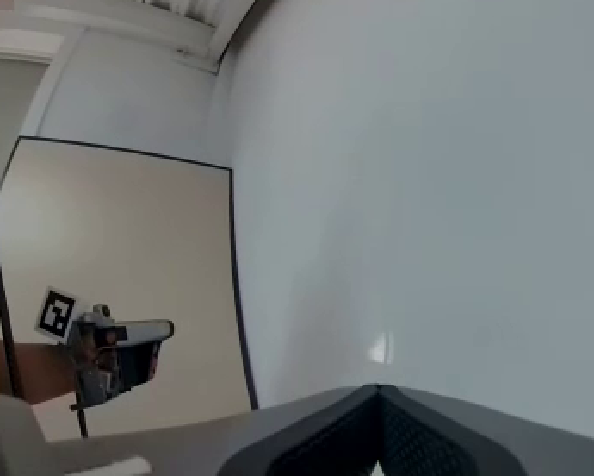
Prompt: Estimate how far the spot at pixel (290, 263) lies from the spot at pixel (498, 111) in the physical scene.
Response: approx. 57.4 cm

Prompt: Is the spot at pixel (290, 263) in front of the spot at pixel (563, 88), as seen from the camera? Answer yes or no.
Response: no

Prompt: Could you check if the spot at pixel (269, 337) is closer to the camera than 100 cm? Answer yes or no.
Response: yes

